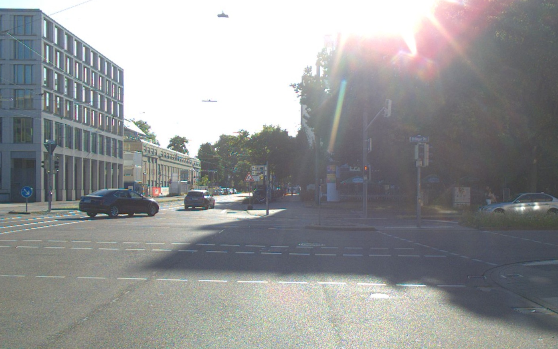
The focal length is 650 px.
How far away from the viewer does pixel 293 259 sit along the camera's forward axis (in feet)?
49.1

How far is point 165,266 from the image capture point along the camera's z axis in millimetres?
13097

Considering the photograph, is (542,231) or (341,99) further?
(341,99)

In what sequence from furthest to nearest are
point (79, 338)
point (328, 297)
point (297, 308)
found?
point (328, 297) → point (297, 308) → point (79, 338)

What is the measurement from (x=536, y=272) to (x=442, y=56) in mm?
33839

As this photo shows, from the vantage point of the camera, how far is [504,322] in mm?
7934

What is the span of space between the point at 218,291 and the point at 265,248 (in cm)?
736

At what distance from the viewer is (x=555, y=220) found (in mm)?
24337

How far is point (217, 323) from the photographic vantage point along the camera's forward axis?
7789mm

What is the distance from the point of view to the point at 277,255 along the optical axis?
15889 millimetres

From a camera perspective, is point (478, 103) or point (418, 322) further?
point (478, 103)

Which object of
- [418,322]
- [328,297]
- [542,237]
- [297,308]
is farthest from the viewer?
[542,237]

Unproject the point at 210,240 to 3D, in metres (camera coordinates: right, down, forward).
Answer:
(-2.04, 1.89, 19.49)

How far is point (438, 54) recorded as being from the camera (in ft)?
140

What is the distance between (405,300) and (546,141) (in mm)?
36344

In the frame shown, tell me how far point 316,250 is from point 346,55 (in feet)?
114

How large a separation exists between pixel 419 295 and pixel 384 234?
39.9 feet

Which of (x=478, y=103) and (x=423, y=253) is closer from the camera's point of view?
(x=423, y=253)

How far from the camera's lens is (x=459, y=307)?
9.04 metres

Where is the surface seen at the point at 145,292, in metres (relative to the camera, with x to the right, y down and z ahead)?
(-2.03, 1.71, 9.95)

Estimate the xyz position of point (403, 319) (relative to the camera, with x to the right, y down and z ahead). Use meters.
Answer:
(1.58, 1.75, 8.09)

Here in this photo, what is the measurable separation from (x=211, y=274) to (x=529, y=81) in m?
35.0

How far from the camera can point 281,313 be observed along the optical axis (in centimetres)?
834
